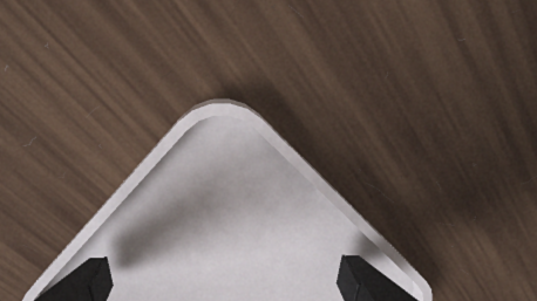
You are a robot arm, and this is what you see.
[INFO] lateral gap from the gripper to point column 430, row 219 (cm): 9.6 right
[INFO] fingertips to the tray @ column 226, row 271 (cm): 0.9
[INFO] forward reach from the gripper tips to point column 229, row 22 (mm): 14
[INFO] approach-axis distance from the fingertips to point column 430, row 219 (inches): 0.5
